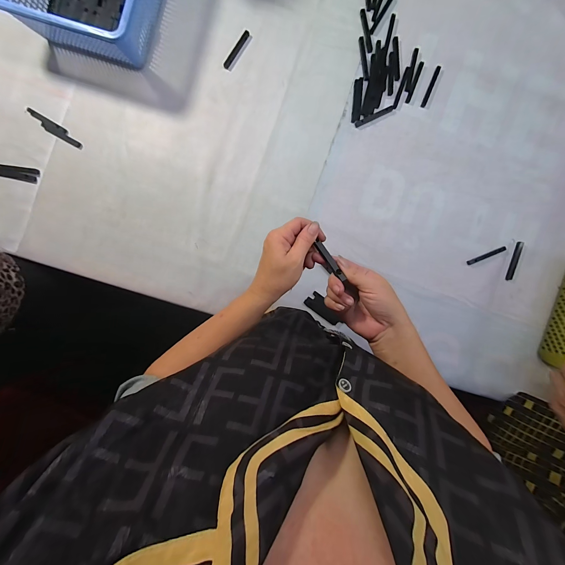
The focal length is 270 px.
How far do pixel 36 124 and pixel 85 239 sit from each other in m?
0.233

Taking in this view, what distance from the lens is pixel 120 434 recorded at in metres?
0.186

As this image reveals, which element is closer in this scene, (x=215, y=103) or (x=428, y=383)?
(x=428, y=383)

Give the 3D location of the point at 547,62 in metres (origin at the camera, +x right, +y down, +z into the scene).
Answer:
(0.508, -0.424, 0.516)

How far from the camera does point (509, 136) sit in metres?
0.519

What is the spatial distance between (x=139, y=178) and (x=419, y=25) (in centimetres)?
61.0

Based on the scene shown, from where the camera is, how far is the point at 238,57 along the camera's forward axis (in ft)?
1.664

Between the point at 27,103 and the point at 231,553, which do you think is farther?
the point at 27,103

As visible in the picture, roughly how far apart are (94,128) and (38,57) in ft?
0.575

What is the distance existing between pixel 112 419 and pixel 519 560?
273 mm

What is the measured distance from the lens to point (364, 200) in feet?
1.713

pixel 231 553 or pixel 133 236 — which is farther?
pixel 133 236

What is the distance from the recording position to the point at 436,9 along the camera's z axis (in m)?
0.516

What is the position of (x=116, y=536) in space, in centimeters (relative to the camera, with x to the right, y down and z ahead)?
(-9.2, 14.1, 14.9)

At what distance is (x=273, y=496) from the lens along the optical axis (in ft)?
0.538

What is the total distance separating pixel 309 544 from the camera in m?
0.165

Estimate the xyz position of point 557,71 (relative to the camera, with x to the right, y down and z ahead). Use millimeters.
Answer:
(529, -406, 516)

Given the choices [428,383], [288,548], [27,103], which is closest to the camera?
[288,548]

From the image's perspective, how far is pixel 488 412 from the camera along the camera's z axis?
20.96 inches

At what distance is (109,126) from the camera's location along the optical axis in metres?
0.512

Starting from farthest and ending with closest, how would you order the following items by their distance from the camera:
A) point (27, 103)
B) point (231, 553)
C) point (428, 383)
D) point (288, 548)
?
1. point (27, 103)
2. point (428, 383)
3. point (288, 548)
4. point (231, 553)

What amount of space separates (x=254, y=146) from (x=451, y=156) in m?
0.381

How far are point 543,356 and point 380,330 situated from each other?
452mm
